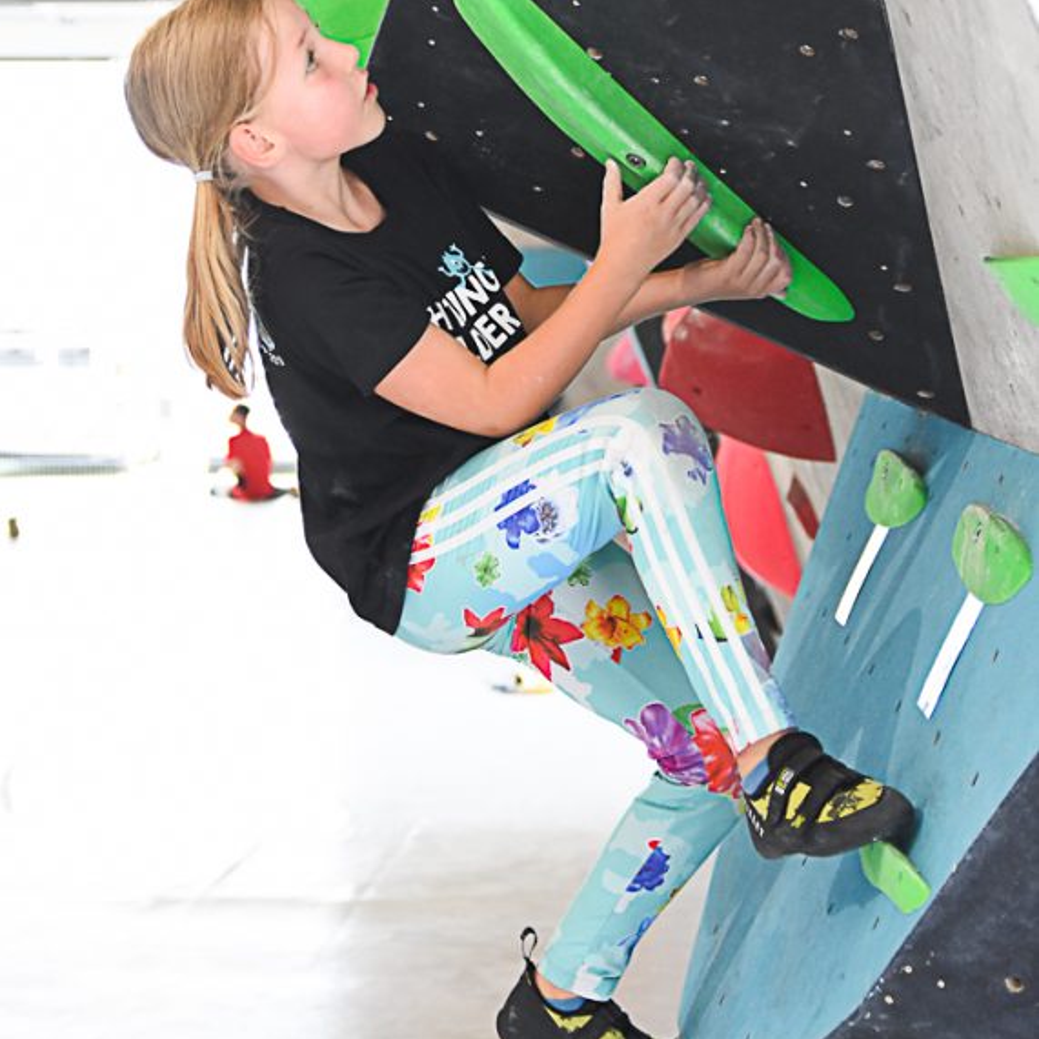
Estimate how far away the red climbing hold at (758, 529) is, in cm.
372.7
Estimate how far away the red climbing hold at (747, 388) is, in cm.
262.5
